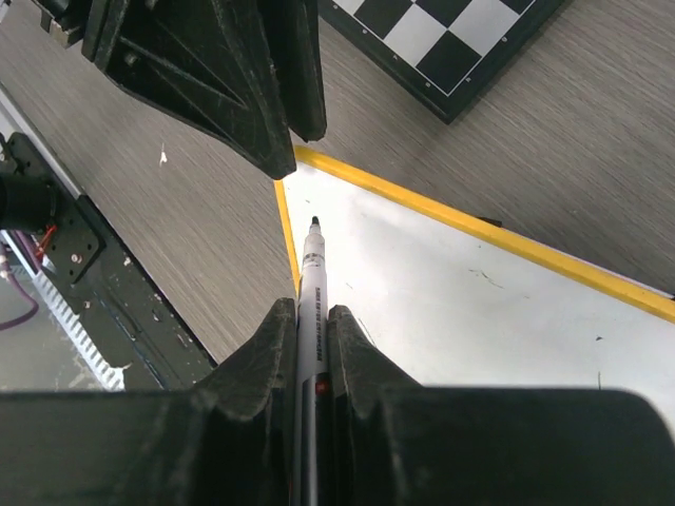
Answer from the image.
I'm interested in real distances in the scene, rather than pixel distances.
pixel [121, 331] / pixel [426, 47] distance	405 mm
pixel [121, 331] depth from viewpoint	480 mm
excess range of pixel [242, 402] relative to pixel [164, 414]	37 mm
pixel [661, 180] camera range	312 mm
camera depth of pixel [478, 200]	354 mm
